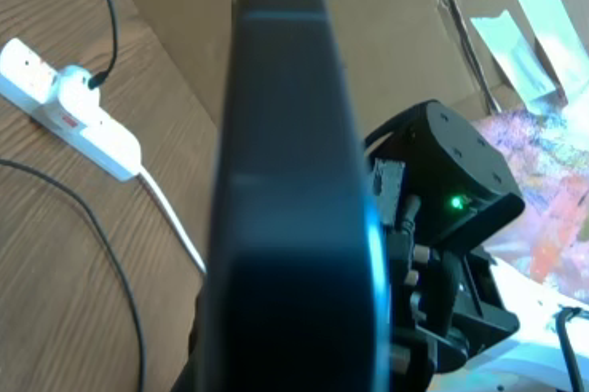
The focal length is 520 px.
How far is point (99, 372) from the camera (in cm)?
49.1
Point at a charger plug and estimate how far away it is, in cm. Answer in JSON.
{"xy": [53, 94], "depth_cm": 52.9}
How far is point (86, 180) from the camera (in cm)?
58.0
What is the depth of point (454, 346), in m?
0.280
